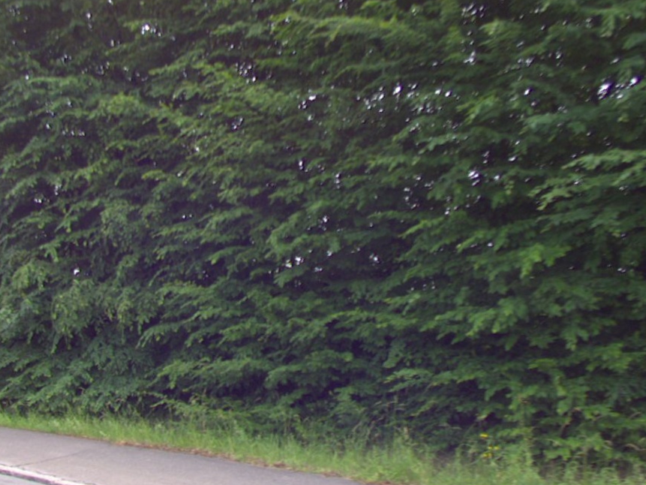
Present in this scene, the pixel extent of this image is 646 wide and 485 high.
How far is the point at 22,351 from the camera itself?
1237 cm

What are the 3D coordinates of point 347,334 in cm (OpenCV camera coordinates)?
(31, 119, 1014)

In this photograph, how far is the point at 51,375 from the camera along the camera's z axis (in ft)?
38.1

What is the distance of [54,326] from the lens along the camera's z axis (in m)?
12.2

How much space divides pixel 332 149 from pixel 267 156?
2.89ft

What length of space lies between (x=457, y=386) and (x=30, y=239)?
866 cm

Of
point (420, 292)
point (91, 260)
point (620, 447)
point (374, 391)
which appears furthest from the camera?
point (91, 260)

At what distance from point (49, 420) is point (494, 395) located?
6134 mm

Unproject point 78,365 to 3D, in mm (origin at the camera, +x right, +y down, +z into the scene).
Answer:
(-4037, 1957, 11863)

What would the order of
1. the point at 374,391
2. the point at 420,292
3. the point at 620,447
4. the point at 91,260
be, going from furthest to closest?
the point at 91,260 → the point at 374,391 → the point at 420,292 → the point at 620,447

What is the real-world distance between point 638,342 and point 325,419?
3749mm

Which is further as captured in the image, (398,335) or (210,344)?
(210,344)

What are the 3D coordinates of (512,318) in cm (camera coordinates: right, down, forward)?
(191, 79, 823)

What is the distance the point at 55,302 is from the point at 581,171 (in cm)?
903

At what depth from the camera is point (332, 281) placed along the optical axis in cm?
1083

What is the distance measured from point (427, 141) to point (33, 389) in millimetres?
7383

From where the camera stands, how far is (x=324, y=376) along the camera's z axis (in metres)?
10.1

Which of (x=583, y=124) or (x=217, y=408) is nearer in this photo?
(x=583, y=124)

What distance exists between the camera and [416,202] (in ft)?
33.7

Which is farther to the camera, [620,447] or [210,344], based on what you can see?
[210,344]

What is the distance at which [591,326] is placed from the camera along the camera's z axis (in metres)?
8.32

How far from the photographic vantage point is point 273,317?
35.3ft

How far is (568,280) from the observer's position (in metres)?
8.24
